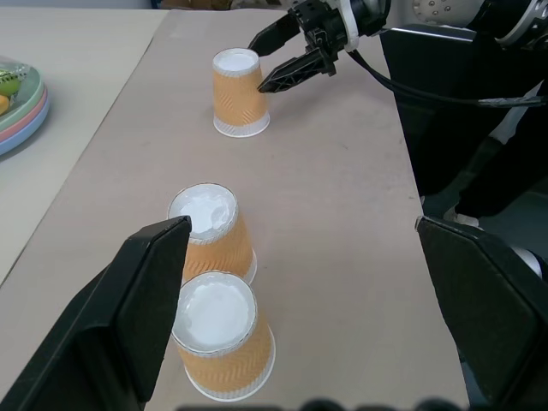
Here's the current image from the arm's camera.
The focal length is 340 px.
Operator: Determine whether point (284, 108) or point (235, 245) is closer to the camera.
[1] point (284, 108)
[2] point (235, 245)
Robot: 2
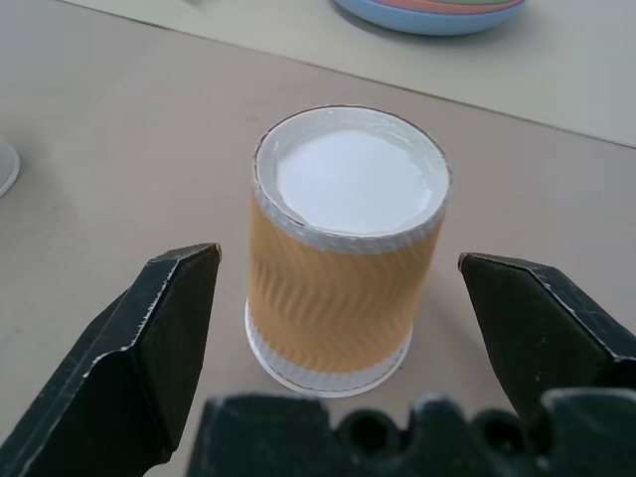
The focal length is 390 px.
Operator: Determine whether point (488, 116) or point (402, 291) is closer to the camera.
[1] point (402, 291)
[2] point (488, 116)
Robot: 1
